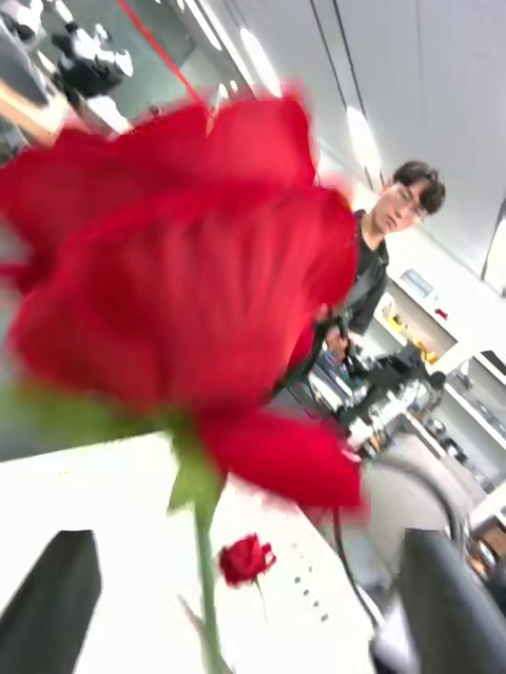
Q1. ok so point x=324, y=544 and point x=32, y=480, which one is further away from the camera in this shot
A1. point x=324, y=544

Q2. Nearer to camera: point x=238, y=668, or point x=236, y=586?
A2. Going with point x=238, y=668.

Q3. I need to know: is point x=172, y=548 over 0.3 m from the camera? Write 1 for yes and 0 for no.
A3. 1

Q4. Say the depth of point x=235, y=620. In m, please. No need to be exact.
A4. Approximately 0.60 m.

